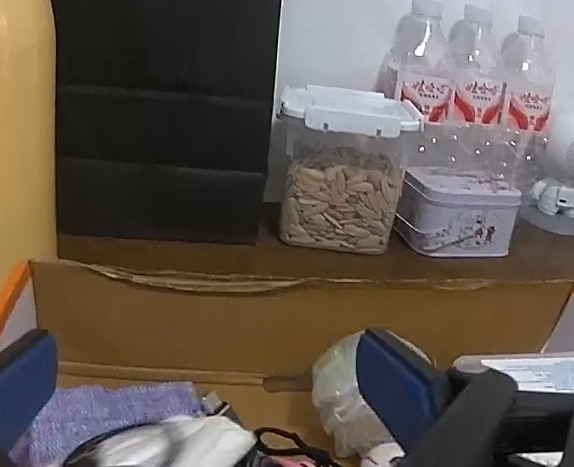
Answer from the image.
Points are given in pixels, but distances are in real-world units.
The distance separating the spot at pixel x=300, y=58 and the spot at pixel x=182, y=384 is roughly 38.5 centimeters.
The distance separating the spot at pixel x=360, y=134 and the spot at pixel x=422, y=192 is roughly 9.8 centimeters.
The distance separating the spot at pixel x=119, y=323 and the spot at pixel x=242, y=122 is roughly 23.0 centimeters.
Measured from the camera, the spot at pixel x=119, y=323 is 31.7 centimeters away.
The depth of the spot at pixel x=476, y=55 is 60.4 centimeters.
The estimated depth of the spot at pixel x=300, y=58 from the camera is 59.8 centimeters.
